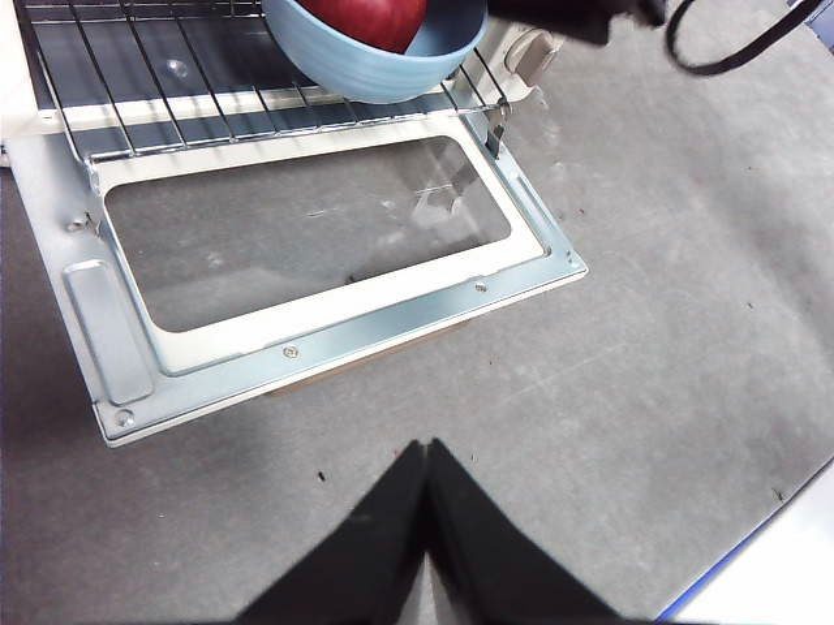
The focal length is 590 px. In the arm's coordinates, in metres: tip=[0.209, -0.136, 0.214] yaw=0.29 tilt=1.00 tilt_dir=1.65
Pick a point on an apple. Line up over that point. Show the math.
Apple: at (386, 25)
Going straight down, the gripper lands at: (295, 608)
Offset right in the image ~ -0.006 m (measured parallel to the ground, though from here the point appears right of the landing spot)
Offset up in the image ~ 0.243 m
Image right, in the arm's axes = (cos(yaw), sin(yaw)) = (cos(0.29), sin(0.29)) = (0.958, 0.286)
Image up, in the arm's axes = (-sin(yaw), cos(yaw)) = (-0.286, 0.958)
Move = offset right * image right + offset up * image up = -0.006 * (0.958, 0.286) + 0.243 * (-0.286, 0.958) = (-0.075, 0.231) m
Goal = tip + move = (0.209, -0.136) + (-0.075, 0.231) = (0.134, 0.095) m
Length of the move = sqrt((-0.075)**2 + 0.231**2) = 0.243 m
Lined up already (within 0.02 m)? 0.243 >= 0.02, so no
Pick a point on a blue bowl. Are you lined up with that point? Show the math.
Blue bowl: at (352, 68)
Going straight down, the gripper lands at: (295, 608)
Offset right in the image ~ -0.019 m (measured parallel to the ground, though from here the point appears right of the landing spot)
Offset up in the image ~ 0.205 m
Image right, in the arm's axes = (cos(yaw), sin(yaw)) = (cos(0.29), sin(0.29)) = (0.958, 0.286)
Image up, in the arm's axes = (-sin(yaw), cos(yaw)) = (-0.286, 0.958)
Move = offset right * image right + offset up * image up = -0.019 * (0.958, 0.286) + 0.205 * (-0.286, 0.958) = (-0.077, 0.191) m
Goal = tip + move = (0.209, -0.136) + (-0.077, 0.191) = (0.132, 0.055) m
Length of the move = sqrt((-0.077)**2 + 0.191**2) = 0.206 m
Lined up (within 0.02 m)? 0.206 >= 0.02, so no
